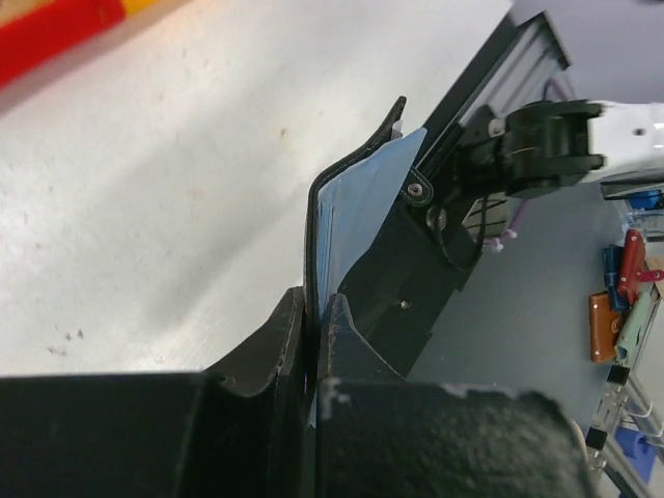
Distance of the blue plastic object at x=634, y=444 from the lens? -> 27.3 inches
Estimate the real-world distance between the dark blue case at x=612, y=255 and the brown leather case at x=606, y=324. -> 4.4 inches
